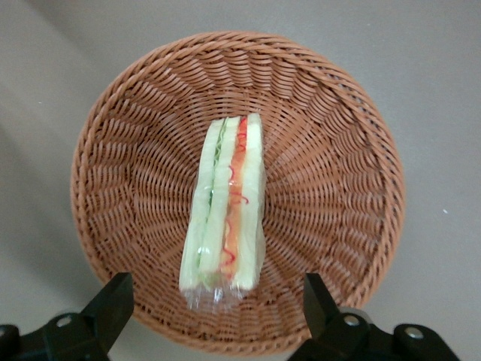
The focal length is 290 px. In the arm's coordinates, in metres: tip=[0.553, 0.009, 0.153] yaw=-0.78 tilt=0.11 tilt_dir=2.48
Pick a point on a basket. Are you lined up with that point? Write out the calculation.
Basket: pixel (135, 151)
Where the gripper would land: (228, 257)
Gap right in the image ≈ -0.111 m
Gap up in the image ≈ 0.062 m
Image right, in the arm's axes = (cos(yaw), sin(yaw)) = (cos(-0.78), sin(-0.78)) = (0.711, -0.703)
Image up, in the arm's axes = (-sin(yaw), cos(yaw)) = (0.703, 0.711)
Move = gap right × image right + gap up × image up = -0.111 × (0.711, -0.703) + 0.062 × (0.703, 0.711) = (-0.035, 0.122) m
Target = tip + move = (0.553, 0.009) + (-0.035, 0.122) = (0.518, 0.131) m
Distance to move = √((-0.035)² + 0.122²) = 0.127 m
Lined up (within 0.02 m)? 0.127 ≥ 0.02, so no
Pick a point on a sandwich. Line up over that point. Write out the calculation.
Sandwich: pixel (223, 206)
Where the gripper would land: (228, 257)
Gap right in the image ≈ -0.006 m
Gap up in the image ≈ 0.028 m
Image right, in the arm's axes = (cos(yaw), sin(yaw)) = (cos(-0.78), sin(-0.78)) = (0.711, -0.703)
Image up, in the arm's axes = (-sin(yaw), cos(yaw)) = (0.703, 0.711)
Move = gap right × image right + gap up × image up = -0.006 × (0.711, -0.703) + 0.028 × (0.703, 0.711) = (0.015, 0.024) m
Target = tip + move = (0.553, 0.009) + (0.015, 0.024) = (0.568, 0.033) m
Distance to move = √(0.015² + 0.024²) = 0.028 m
Lined up before the move (within 0.02 m)? 0.028 ≥ 0.02, so no
